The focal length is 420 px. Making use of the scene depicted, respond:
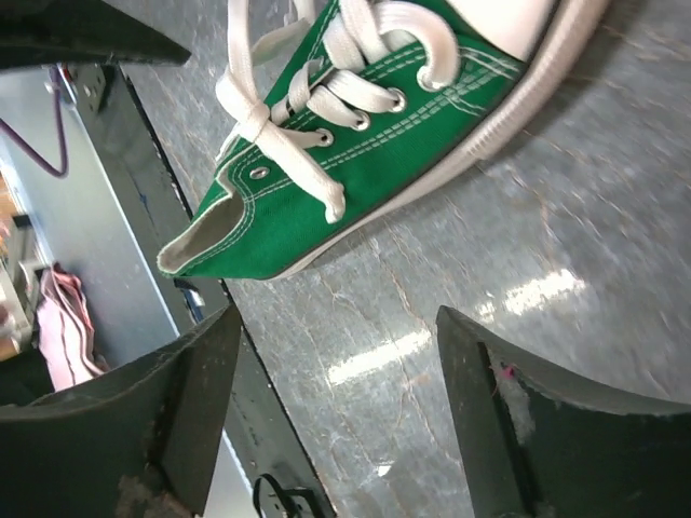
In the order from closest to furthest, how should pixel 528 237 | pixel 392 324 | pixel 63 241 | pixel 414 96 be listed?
pixel 414 96, pixel 528 237, pixel 392 324, pixel 63 241

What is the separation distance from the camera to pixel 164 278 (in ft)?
1.411

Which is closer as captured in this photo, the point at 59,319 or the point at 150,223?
the point at 150,223

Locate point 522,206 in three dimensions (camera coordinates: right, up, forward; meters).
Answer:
(0.075, 0.023, 0.178)

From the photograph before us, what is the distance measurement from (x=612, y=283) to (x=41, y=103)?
26.51 inches

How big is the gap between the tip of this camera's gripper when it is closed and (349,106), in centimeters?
8.2

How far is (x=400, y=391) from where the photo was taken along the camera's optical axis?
253 millimetres

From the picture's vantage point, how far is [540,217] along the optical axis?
0.570 ft

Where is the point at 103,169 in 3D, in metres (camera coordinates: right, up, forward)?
(-0.268, 0.101, 0.467)

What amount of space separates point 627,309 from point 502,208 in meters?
0.062

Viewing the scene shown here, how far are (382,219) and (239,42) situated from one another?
0.360 feet

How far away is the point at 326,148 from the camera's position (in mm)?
182

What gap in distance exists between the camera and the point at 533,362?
0.095 metres

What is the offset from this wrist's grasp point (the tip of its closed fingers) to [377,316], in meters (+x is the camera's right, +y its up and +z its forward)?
(0.022, -0.013, 0.101)

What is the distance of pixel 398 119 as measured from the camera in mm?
163

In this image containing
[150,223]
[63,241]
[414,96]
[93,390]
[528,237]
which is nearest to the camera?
[93,390]

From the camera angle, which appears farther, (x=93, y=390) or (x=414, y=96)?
(x=414, y=96)

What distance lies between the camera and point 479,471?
0.104 meters

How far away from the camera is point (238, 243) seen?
0.778ft

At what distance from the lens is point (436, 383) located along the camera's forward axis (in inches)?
9.16

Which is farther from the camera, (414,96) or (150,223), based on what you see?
(150,223)

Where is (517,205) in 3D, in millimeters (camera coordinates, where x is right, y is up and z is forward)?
(74, 23, 179)

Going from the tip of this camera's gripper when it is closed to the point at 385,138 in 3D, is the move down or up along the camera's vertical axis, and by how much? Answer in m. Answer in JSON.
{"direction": "up", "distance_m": 0.070}

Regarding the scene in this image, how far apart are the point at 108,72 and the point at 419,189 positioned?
0.365 meters

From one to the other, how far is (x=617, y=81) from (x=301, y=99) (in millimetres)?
113

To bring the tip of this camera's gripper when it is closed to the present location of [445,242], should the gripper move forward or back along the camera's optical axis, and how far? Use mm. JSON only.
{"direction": "forward", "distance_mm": 57}

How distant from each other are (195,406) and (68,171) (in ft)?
1.859
